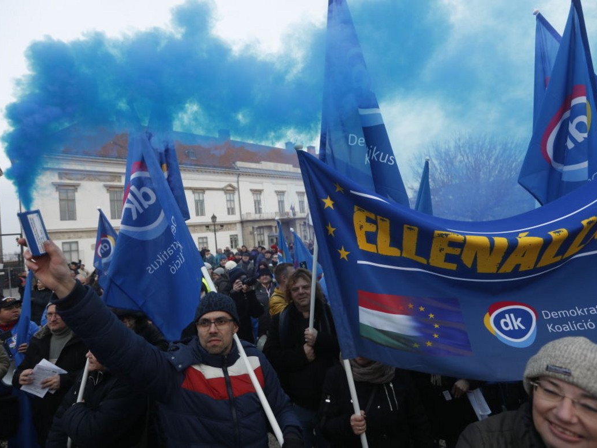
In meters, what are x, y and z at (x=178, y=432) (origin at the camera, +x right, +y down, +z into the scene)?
(-0.65, 1.14, 2.26)

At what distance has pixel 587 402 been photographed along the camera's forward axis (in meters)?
1.47

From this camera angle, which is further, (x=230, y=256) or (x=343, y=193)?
(x=230, y=256)

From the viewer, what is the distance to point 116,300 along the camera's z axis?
327 cm

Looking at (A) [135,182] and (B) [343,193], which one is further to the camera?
(A) [135,182]

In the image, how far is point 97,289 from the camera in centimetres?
798

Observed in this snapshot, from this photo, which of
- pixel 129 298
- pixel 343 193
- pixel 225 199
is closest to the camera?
pixel 343 193

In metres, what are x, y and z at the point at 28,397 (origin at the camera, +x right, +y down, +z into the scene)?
(-2.40, 1.54, 3.65)

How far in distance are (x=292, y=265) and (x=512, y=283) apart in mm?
3983

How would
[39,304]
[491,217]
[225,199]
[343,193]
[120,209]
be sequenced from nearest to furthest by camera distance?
[343,193] → [39,304] → [491,217] → [120,209] → [225,199]

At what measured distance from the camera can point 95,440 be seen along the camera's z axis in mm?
2400

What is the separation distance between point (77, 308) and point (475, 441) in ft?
5.84

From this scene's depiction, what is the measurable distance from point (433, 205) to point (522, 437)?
1026 inches

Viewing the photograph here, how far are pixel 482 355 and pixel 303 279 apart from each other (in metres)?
1.73

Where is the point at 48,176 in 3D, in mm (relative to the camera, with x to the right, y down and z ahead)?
(-2777, -532, 4575)

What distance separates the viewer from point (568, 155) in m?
3.67

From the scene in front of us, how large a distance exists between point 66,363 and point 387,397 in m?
2.47

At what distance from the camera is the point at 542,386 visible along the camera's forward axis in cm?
159

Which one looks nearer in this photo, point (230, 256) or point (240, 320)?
point (240, 320)

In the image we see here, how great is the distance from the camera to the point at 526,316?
2.53 meters

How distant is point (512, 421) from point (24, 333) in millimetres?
4125

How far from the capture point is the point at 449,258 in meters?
2.58

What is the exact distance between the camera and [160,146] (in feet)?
16.2
